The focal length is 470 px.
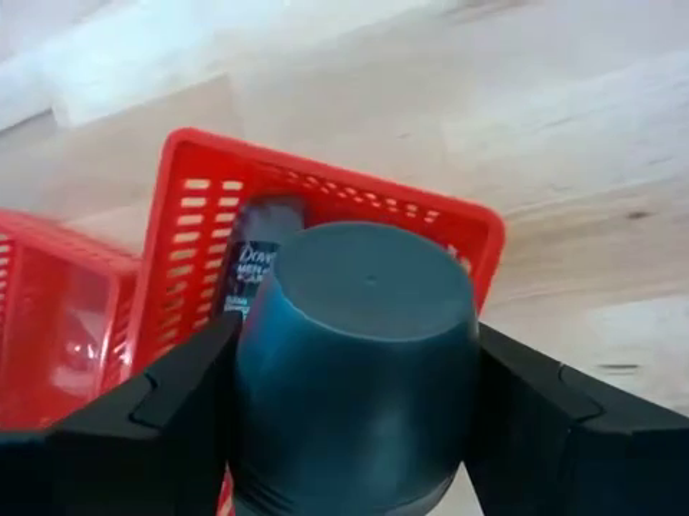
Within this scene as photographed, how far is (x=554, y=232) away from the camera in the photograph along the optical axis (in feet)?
0.637

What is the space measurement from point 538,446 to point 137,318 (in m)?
0.145

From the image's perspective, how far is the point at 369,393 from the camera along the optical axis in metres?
0.071

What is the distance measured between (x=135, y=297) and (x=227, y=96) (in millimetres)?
100

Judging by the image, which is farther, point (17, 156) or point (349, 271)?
point (17, 156)

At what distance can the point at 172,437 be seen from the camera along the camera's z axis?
5.9 centimetres

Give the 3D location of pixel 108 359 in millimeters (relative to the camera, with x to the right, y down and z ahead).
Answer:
(-90, 39, 171)

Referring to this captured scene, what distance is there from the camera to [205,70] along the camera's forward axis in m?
0.208

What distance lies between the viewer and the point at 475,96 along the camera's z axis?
192 millimetres

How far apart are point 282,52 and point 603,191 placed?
5.60 inches

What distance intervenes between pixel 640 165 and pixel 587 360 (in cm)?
7.9

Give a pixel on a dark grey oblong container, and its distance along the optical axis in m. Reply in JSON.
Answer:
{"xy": [356, 344], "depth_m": 0.070}

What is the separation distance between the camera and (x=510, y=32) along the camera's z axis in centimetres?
18.6

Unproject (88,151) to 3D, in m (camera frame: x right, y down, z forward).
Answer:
(-0.129, -0.054, 0.225)

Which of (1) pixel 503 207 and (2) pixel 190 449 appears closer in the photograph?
(2) pixel 190 449

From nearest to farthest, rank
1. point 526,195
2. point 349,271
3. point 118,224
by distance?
point 349,271
point 526,195
point 118,224

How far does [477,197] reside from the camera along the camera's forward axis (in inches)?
7.75

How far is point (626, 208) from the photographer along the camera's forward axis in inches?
7.41
